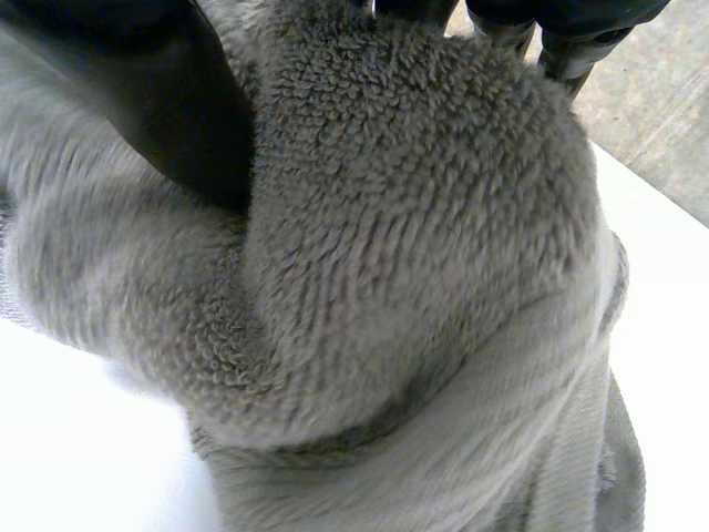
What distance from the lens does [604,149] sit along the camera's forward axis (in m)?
0.580

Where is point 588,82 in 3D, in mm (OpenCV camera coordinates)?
(319, -241, 580)

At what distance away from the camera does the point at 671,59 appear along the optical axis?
50.9 cm

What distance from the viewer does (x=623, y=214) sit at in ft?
1.386

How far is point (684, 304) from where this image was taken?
0.336 metres

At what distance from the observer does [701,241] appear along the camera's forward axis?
1.500 ft

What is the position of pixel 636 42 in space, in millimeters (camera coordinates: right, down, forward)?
(353, -271, 533)

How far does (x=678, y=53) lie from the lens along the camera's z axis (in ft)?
1.652

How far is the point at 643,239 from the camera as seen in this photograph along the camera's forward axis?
39.5 cm

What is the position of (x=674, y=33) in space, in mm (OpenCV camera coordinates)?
(377, -267, 505)

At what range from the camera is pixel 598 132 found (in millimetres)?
581

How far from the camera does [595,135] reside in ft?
1.917
